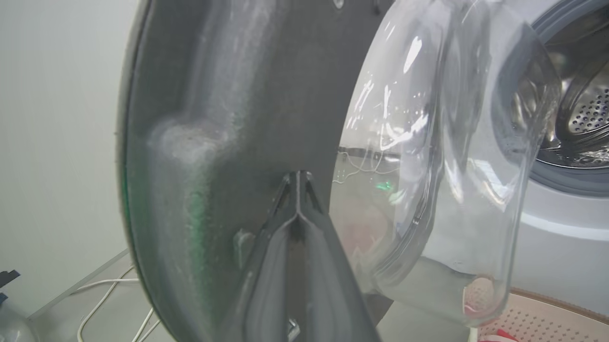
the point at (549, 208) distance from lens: 42.0 cm
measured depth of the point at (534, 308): 40.5 cm
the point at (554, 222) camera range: 42.3 cm
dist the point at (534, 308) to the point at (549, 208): 18.9 cm
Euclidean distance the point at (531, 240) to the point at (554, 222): 5.4 cm
